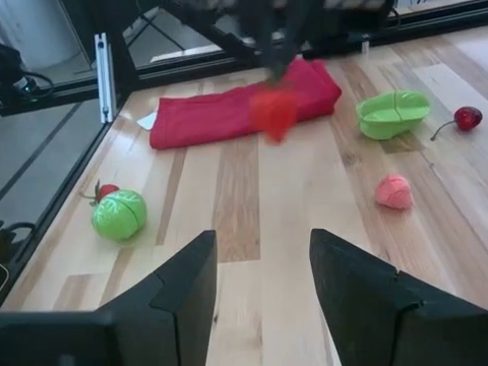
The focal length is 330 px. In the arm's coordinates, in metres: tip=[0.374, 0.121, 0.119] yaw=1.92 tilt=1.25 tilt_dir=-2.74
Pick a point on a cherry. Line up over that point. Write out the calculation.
Cherry: at (462, 119)
Spot straight below the gripper: below the image
Gap right in the image ≈ 0.204 m
Gap up in the image ≈ 0.228 m
Image right, in the arm's axes = (cos(yaw), sin(yaw)) = (cos(1.92), sin(1.92)) = (-0.342, 0.940)
Image up, in the arm's axes = (-sin(yaw), cos(yaw)) = (-0.940, -0.342)
Move = gap right * image right + gap up * image up = 0.204 * (-0.342, 0.940) + 0.228 * (-0.940, -0.342) = (-0.284, 0.114) m
New position = tip + move = (0.374, 0.121) + (-0.284, 0.114) = (0.090, 0.235) m
Length of the move = sqrt((-0.284)^2 + 0.114^2) = 0.306 m
Lined up to begin with (within 0.02 m)? 0.306 >= 0.02, so no
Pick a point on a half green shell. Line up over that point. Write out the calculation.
Half green shell: at (391, 112)
Spot straight below the gripper: below the image
Gap right in the image ≈ 0.135 m
Gap up in the image ≈ 0.234 m
Image right, in the arm's axes = (cos(yaw), sin(yaw)) = (cos(1.92), sin(1.92)) = (-0.342, 0.940)
Image up, in the arm's axes = (-sin(yaw), cos(yaw)) = (-0.940, -0.342)
Move = gap right * image right + gap up * image up = 0.135 * (-0.342, 0.940) + 0.234 * (-0.940, -0.342) = (-0.266, 0.047) m
New position = tip + move = (0.374, 0.121) + (-0.266, 0.047) = (0.108, 0.168) m
Length of the move = sqrt((-0.266)^2 + 0.047^2) = 0.270 m
Lined up to begin with (within 0.02 m)? 0.270 >= 0.02, so no
